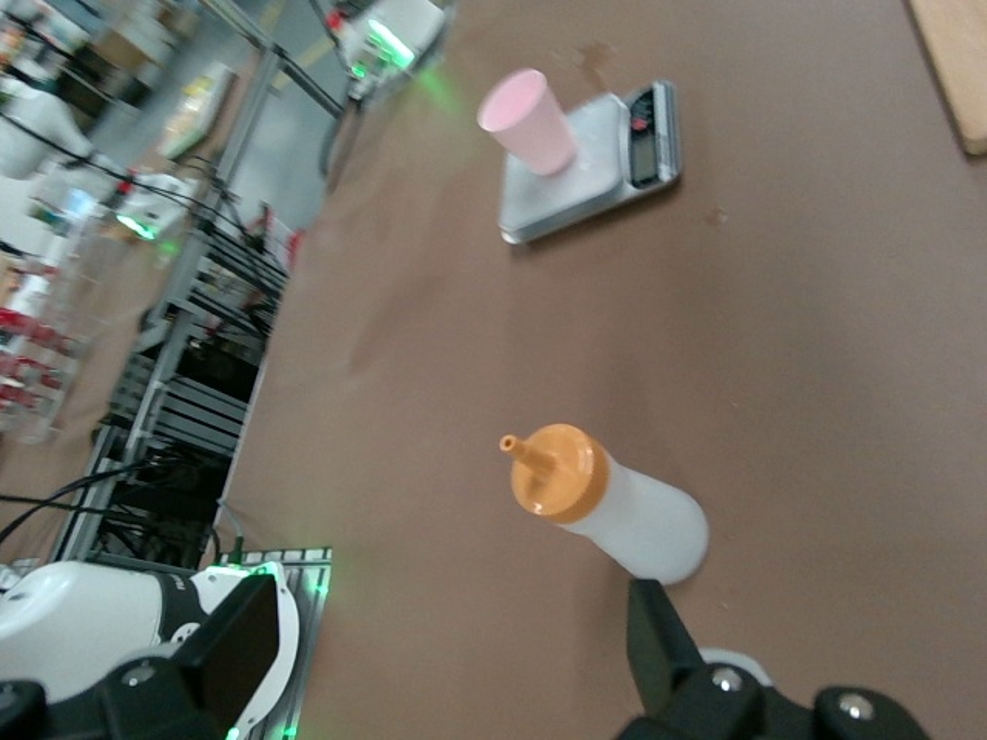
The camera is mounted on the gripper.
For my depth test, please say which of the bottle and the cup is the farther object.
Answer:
The cup sits farther back.
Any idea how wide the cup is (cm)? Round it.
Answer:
7 cm, roughly.
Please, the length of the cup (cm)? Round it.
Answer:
My estimate is 11 cm.
